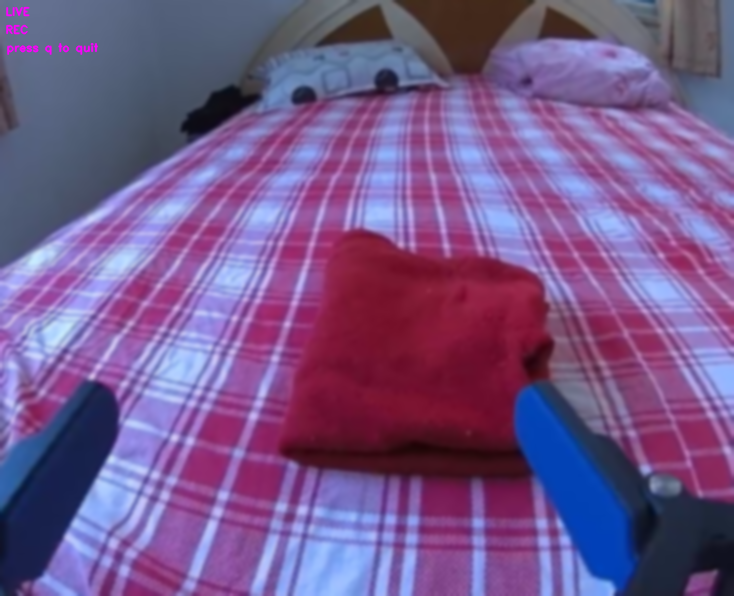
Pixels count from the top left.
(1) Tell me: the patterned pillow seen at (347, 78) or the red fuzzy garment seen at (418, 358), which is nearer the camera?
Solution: red fuzzy garment
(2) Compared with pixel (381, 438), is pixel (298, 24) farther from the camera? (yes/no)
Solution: yes
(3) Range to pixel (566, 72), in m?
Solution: 1.26
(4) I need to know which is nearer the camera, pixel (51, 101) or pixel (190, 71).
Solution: pixel (51, 101)
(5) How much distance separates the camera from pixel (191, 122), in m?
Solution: 1.67
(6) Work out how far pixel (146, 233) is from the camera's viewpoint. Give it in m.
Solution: 0.63
